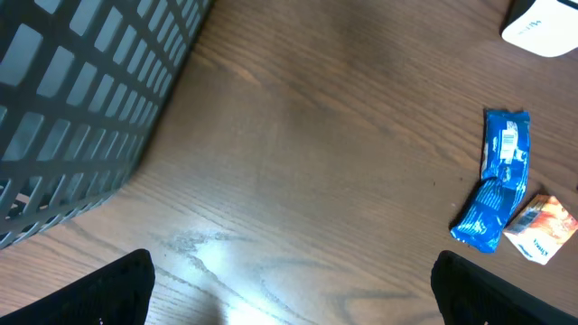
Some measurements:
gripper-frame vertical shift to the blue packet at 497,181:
down 11.3cm
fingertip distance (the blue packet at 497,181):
38.7cm
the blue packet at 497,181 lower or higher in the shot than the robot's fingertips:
higher
